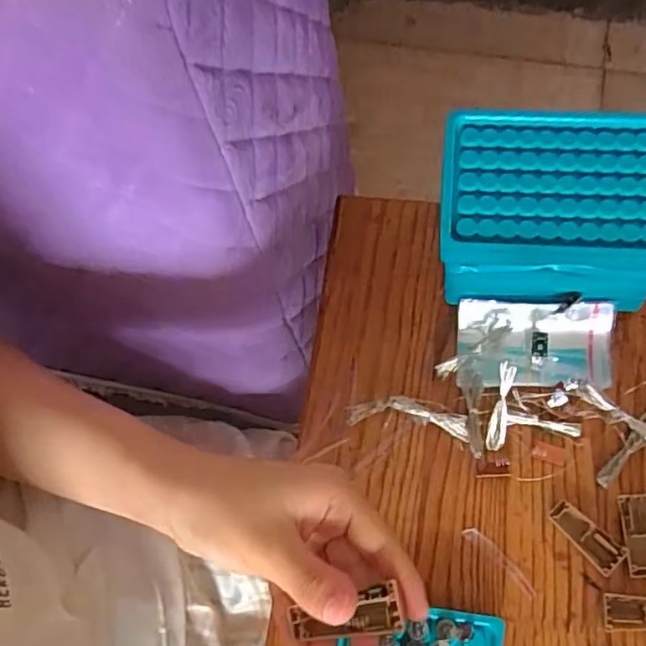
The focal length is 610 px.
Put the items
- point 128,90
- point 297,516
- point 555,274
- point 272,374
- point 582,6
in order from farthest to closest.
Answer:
point 582,6 > point 272,374 > point 555,274 > point 128,90 > point 297,516

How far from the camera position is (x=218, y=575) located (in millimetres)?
407

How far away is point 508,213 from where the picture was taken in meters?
0.35

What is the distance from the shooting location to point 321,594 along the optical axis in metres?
0.23

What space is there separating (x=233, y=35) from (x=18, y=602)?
0.29 meters

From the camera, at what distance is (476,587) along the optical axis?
339 millimetres

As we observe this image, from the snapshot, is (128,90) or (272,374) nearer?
(128,90)

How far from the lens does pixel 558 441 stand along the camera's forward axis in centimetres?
36.7

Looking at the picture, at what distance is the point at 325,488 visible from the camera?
26.2 cm

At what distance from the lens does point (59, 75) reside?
28.5 cm

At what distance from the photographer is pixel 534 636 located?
32.1cm

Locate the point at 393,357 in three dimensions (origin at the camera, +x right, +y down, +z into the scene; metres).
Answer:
(0.049, 0.025, 0.417)

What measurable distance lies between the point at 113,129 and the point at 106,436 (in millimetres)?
133

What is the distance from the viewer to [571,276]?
1.198 feet

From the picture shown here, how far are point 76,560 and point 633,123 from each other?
409 millimetres

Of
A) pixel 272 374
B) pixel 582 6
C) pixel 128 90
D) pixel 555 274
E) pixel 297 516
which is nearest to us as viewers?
pixel 297 516

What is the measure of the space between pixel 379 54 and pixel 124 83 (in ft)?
3.41

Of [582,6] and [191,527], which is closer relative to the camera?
[191,527]

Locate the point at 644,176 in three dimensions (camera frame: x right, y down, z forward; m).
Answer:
(0.185, -0.083, 0.349)

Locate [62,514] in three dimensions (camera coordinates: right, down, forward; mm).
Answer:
(-148, 113, 364)

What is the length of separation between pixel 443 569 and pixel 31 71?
1.028 ft

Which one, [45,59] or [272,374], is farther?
[272,374]

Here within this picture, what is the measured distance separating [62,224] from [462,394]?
0.809 ft
